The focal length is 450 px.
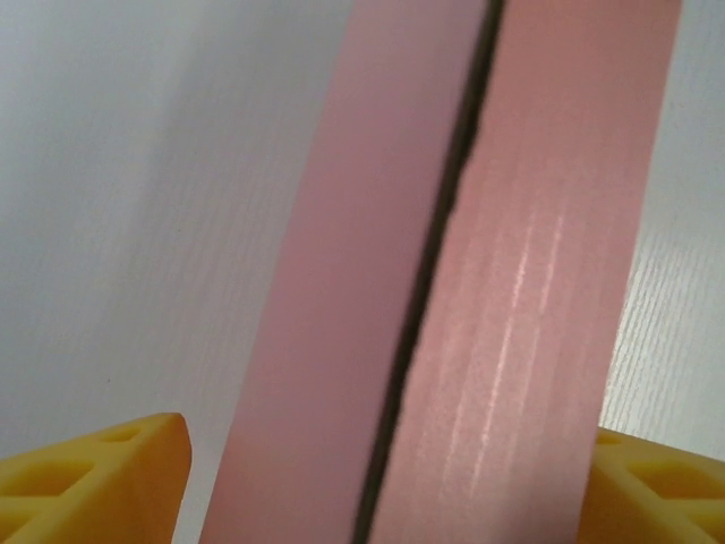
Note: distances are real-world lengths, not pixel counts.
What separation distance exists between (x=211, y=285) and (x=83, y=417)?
0.219ft

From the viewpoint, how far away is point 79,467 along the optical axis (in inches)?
2.76

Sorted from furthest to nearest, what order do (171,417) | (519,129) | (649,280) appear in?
(649,280) → (171,417) → (519,129)

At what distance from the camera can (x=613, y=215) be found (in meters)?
0.062

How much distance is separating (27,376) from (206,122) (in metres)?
0.115

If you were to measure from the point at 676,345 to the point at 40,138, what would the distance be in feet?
0.819

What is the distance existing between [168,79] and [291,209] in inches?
2.81

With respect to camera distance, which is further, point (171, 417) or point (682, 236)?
point (682, 236)

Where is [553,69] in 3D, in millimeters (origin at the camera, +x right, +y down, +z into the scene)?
(27, -28, 62)

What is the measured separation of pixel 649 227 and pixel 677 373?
5.3 cm

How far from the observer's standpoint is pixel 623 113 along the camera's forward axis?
0.206ft

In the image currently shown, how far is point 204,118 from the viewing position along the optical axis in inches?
6.69

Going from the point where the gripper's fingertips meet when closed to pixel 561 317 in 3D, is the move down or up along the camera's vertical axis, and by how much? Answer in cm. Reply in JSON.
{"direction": "up", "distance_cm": 2.8}

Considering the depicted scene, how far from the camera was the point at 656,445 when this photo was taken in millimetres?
76

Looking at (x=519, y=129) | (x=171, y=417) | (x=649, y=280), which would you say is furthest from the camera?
(x=649, y=280)

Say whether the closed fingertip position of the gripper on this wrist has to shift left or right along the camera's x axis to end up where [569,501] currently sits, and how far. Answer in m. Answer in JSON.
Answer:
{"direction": "right", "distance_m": 0.026}

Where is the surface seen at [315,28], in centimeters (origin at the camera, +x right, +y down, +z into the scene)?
(-1.7, -9.5, 17.3)

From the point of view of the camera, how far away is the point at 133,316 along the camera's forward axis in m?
0.164

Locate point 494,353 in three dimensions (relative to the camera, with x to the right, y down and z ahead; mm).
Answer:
(18, 11, 59)

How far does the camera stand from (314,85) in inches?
6.71

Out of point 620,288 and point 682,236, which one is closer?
point 620,288

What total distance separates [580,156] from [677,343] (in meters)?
0.133

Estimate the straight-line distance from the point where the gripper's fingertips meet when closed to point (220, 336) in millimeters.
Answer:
88

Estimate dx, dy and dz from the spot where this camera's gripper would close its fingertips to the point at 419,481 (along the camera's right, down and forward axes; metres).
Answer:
(0.006, -0.008, -0.036)

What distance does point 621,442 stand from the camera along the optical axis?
0.077 meters

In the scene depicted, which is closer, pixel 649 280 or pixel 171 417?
pixel 171 417

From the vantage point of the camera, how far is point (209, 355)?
162 mm
